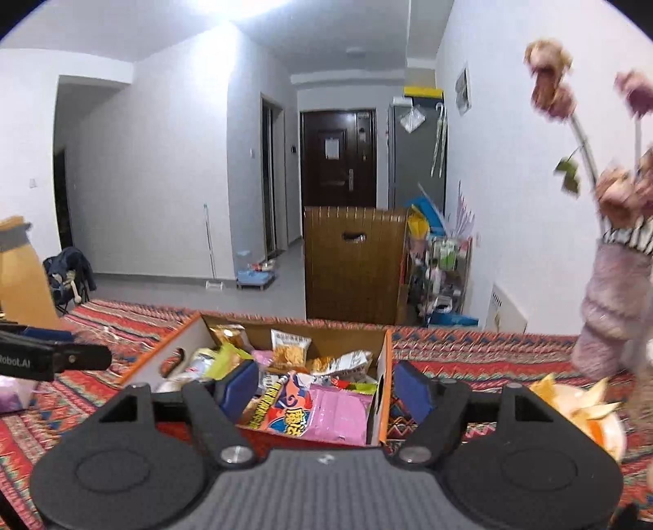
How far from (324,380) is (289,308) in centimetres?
210.3

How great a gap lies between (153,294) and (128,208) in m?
1.09

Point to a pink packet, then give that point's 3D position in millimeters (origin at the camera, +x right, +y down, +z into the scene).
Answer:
(338, 412), at (11, 128, 313)

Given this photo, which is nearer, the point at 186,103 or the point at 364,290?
the point at 364,290

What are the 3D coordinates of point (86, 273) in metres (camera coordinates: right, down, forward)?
(-1.991, -0.178, 1.922)

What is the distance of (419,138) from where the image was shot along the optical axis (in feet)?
8.10

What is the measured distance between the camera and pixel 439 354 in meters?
0.50

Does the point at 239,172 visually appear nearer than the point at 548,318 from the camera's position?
No

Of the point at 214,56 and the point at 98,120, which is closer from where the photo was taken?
the point at 214,56

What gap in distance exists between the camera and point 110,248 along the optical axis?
306.4 cm

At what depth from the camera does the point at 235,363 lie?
0.40 metres

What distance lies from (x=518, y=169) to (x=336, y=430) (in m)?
1.23

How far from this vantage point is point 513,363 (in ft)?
1.46

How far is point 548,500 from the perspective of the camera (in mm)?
34

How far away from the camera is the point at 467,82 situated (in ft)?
4.87

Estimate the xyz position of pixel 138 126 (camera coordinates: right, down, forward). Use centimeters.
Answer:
(-203.9, -181.4, 242.6)

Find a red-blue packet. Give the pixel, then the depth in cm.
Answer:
[289,408], 34.0 cm

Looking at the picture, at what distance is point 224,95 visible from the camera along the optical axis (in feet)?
7.23

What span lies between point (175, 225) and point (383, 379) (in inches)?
118.24
